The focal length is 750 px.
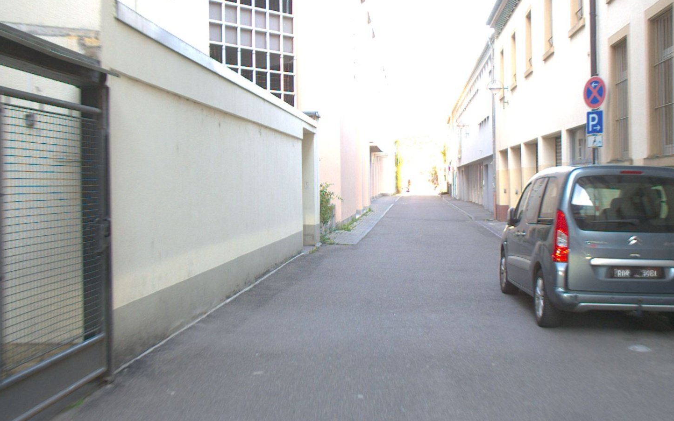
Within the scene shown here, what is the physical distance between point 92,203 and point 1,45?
5.34ft

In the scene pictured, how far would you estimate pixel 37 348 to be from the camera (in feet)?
20.0

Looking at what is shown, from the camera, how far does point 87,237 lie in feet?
19.3

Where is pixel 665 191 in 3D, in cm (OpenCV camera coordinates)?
(370, -21, 834)

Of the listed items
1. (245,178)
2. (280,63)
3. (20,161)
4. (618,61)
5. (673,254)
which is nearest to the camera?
(20,161)

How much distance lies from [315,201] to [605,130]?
24.6 feet

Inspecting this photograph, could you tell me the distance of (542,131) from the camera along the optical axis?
21315 millimetres

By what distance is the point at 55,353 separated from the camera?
6.06 meters

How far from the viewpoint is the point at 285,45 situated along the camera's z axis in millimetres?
24354

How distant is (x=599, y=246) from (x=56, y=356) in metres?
5.33

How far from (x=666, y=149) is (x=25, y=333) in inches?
364

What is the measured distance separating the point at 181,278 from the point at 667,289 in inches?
202

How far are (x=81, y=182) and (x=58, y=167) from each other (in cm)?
21

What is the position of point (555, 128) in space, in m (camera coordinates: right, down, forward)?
(5.71, -2.06, 19.44)

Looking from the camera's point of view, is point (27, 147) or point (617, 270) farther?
point (617, 270)

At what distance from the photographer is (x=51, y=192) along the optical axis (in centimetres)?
609

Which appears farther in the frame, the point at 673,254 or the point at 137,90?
the point at 673,254

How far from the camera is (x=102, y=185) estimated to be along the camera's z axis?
5.88 metres

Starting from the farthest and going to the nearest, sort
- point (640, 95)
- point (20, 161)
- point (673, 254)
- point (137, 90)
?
point (640, 95) > point (673, 254) > point (137, 90) > point (20, 161)

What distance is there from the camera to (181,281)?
8.07m

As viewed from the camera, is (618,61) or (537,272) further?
(618,61)

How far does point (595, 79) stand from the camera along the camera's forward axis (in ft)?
45.6

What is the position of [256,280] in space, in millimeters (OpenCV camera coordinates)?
(-1222, 1017, 11604)
